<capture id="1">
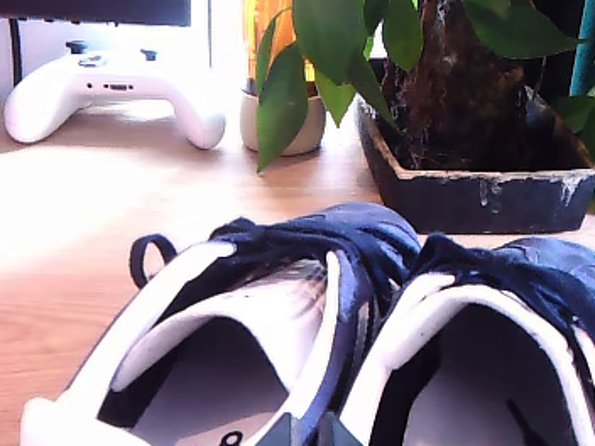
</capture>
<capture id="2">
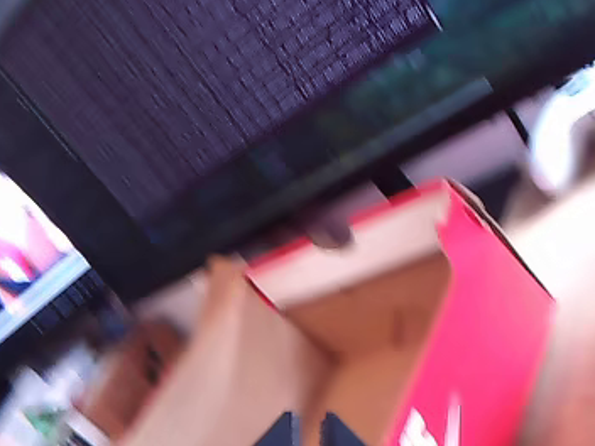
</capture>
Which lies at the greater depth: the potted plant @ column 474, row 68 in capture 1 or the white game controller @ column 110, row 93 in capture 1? The white game controller.
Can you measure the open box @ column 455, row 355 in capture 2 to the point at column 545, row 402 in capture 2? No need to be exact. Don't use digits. Eight centimetres.
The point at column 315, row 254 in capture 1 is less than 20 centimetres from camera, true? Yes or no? No.
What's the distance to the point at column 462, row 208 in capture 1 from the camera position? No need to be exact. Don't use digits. Forty-five centimetres.
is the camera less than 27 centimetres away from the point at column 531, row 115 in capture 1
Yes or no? No.
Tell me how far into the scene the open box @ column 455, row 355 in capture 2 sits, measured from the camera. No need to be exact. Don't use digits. Thirty-nine centimetres.
